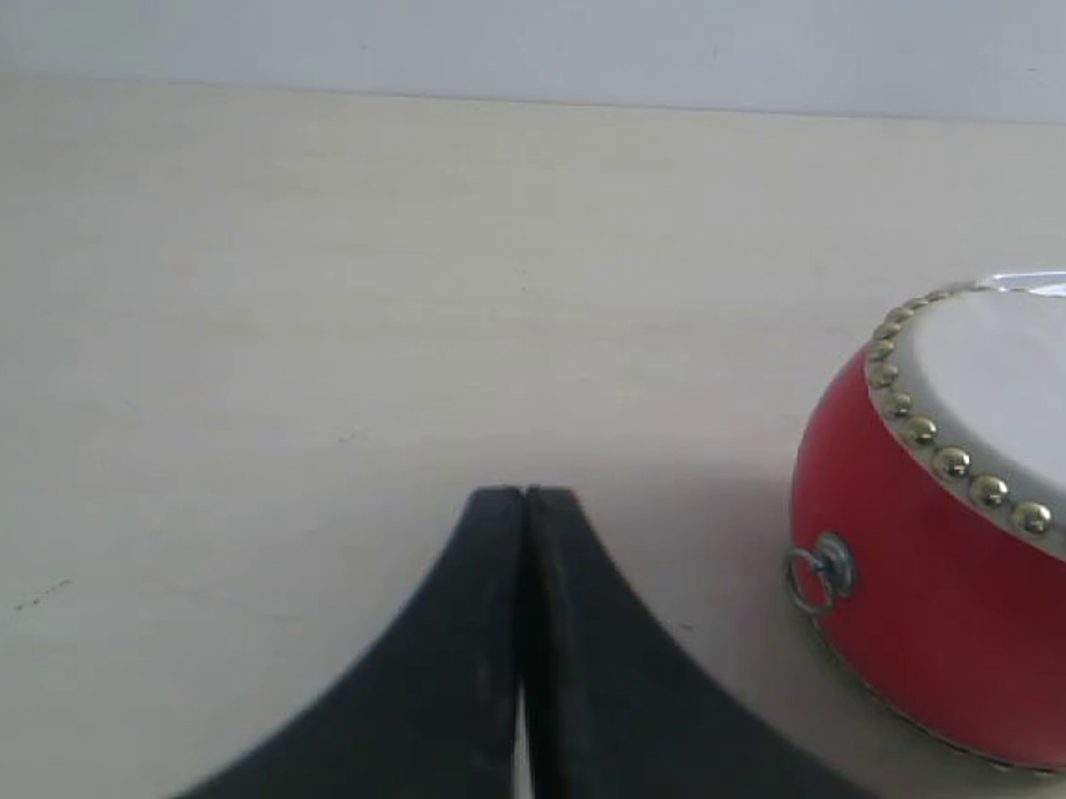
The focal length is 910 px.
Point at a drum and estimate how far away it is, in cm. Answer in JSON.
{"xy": [936, 632], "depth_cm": 25.0}
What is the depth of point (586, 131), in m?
0.637
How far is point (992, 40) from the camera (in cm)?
68.2
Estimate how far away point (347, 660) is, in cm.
29.1
